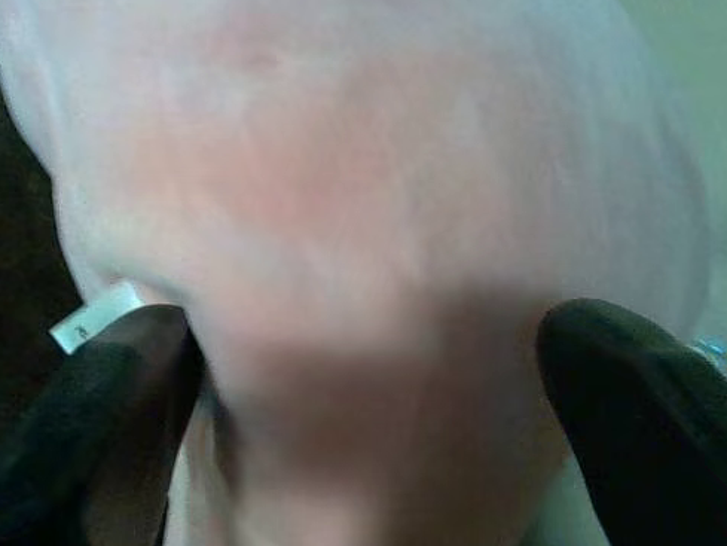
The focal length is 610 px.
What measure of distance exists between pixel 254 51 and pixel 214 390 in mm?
56

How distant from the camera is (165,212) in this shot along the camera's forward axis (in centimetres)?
9.4

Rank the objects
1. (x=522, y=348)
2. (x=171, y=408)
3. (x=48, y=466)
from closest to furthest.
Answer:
(x=48, y=466) < (x=171, y=408) < (x=522, y=348)

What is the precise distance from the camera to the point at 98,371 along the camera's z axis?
0.07m

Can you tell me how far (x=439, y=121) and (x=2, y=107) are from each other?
0.363 feet

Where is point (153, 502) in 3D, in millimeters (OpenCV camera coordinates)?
(-28, 31, 80)

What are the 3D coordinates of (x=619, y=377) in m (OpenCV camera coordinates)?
(0.033, 0.013, 0.081)

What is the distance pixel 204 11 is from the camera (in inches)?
4.05

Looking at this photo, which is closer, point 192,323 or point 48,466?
point 48,466

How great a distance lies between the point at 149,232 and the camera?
9.4 centimetres

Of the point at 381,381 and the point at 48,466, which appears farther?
the point at 381,381

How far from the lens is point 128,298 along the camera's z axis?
3.81 inches

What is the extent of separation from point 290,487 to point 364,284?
3.5 cm

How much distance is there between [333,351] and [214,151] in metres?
0.04

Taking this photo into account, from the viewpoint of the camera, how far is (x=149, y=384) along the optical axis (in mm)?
76

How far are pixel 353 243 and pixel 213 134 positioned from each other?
2.8 cm

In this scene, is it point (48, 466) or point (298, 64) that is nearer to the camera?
point (48, 466)

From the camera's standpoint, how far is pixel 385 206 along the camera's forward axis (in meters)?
0.10

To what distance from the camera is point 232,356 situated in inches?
3.54

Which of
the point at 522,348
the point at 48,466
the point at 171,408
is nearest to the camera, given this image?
the point at 48,466

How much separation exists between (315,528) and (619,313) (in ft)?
0.19

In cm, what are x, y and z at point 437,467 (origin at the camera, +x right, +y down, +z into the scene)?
(1.2, 3.3, 10.3)

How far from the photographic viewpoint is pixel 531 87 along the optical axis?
0.12 m
